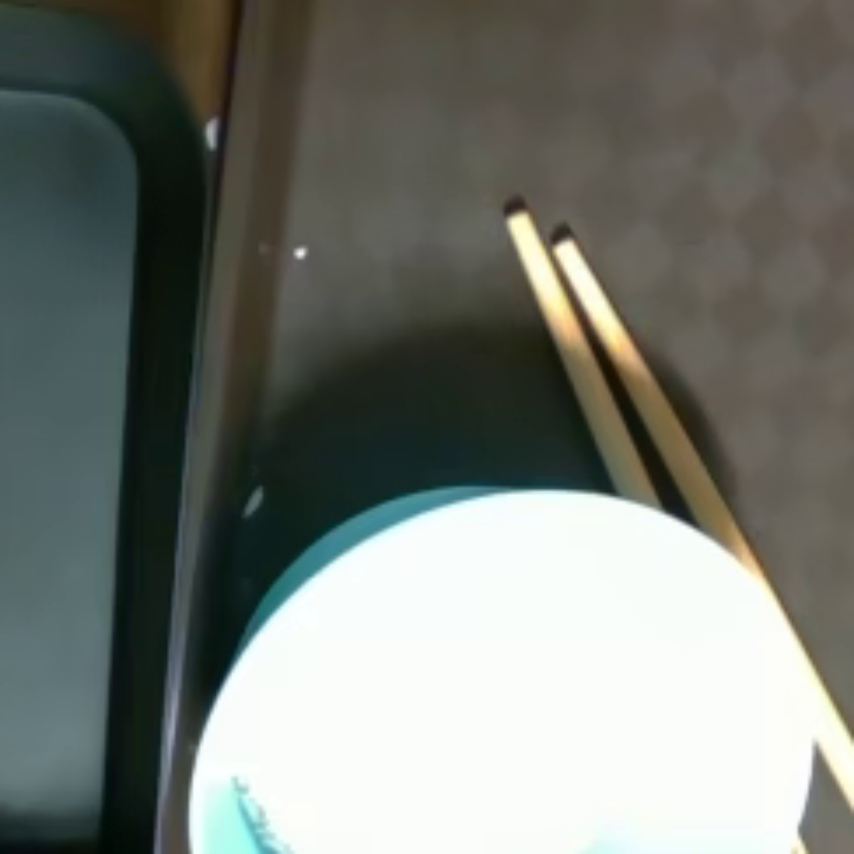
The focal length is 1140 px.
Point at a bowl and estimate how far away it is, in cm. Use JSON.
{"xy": [526, 635], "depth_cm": 24.8}
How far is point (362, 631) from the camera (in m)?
0.243
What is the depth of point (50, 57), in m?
0.205
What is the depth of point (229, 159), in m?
0.213
